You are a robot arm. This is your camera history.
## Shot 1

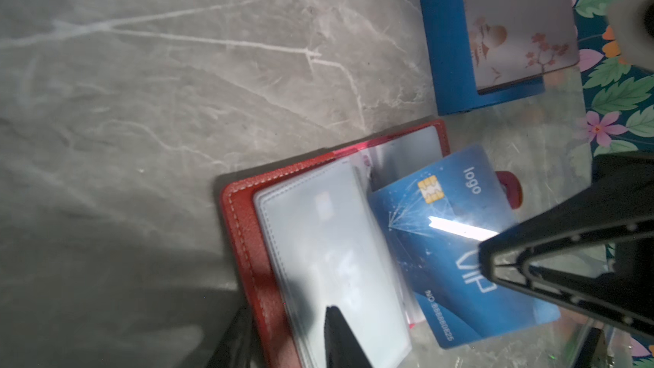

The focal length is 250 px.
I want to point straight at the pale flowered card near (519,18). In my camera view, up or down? up
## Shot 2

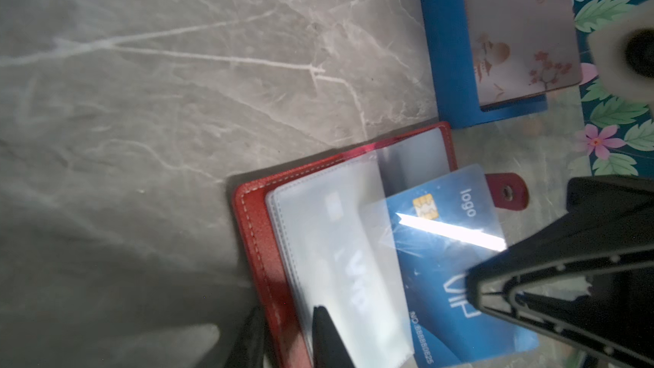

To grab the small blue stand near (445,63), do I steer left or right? right
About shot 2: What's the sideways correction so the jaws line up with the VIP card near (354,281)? right 3.0 cm
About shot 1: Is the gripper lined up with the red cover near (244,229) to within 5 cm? yes
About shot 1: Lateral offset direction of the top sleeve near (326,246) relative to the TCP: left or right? right
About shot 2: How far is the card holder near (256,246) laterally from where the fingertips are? left 1.2 cm
